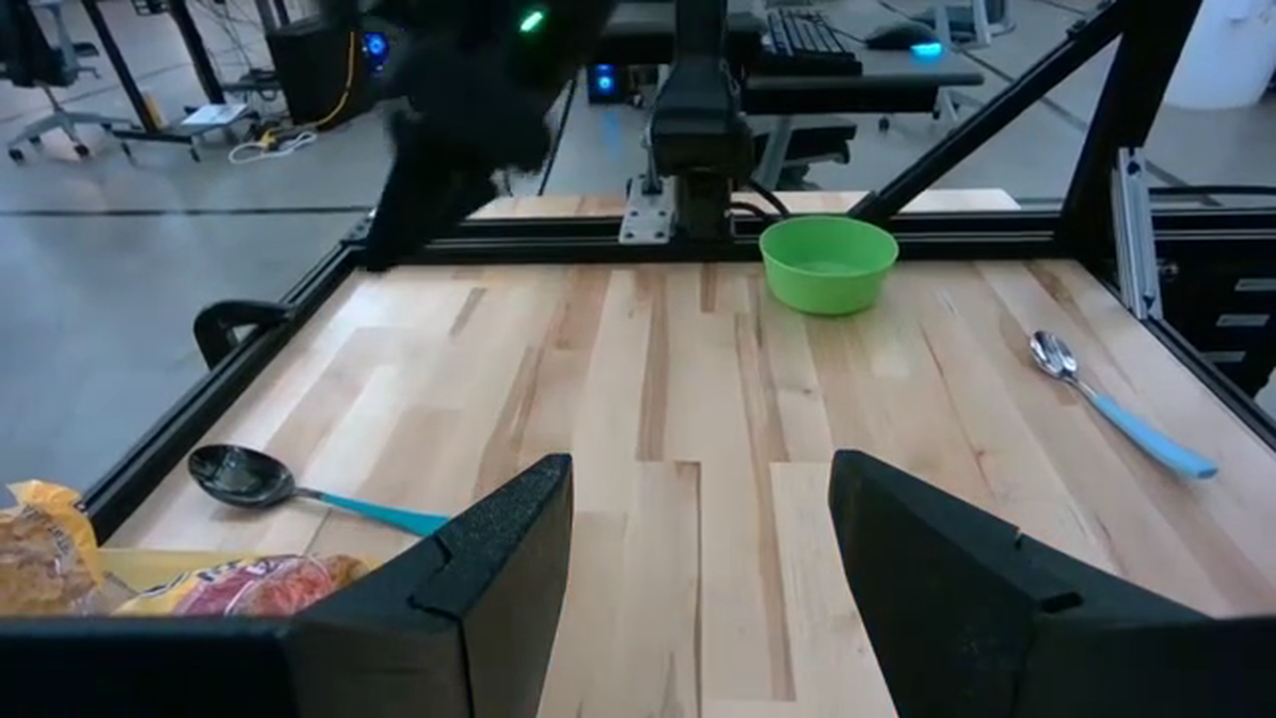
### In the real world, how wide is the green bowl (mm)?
Roughly 114 millimeters.

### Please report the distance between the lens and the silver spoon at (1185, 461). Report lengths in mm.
Roughly 383 millimeters.

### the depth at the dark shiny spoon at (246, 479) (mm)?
Roughly 403 millimeters.

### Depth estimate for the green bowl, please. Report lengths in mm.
Roughly 613 millimeters.

